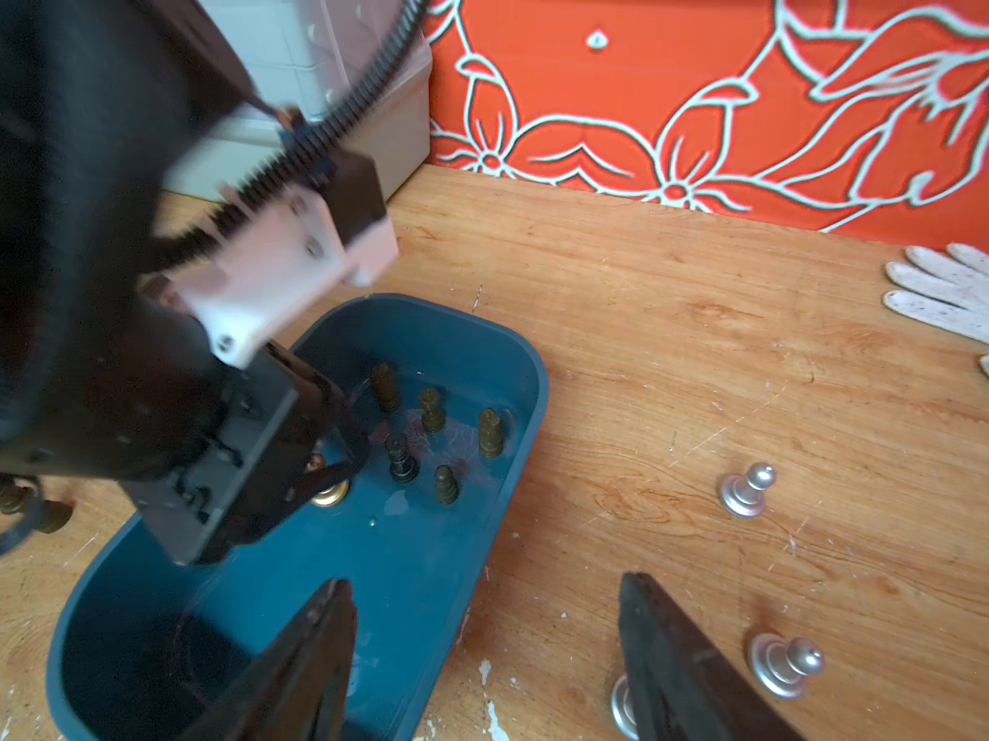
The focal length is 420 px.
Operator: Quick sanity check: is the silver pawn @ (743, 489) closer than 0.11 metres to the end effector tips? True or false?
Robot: False.
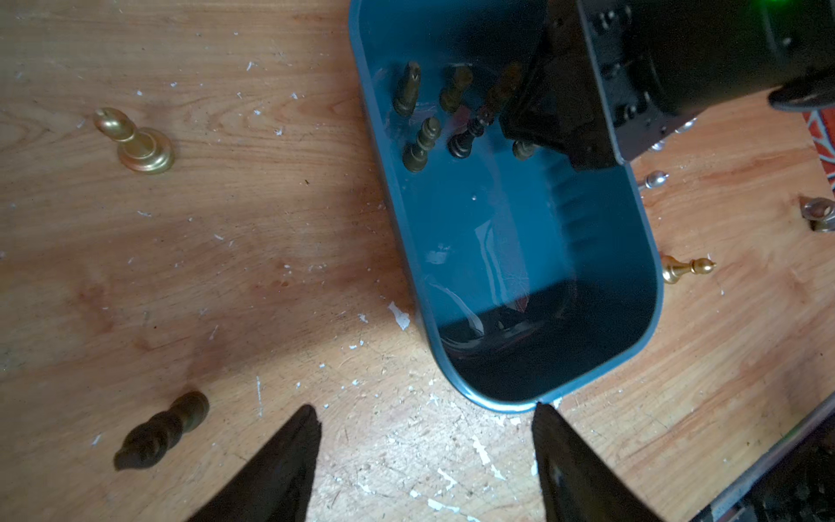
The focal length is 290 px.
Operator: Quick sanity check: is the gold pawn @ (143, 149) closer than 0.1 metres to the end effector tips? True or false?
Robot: False.
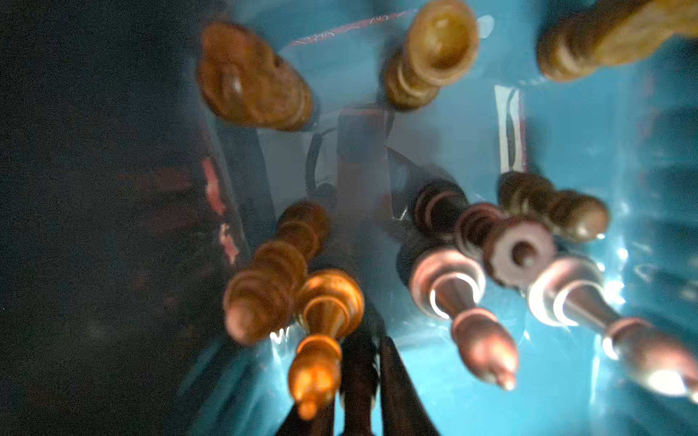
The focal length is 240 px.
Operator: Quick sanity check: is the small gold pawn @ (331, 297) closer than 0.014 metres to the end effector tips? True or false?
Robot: False.
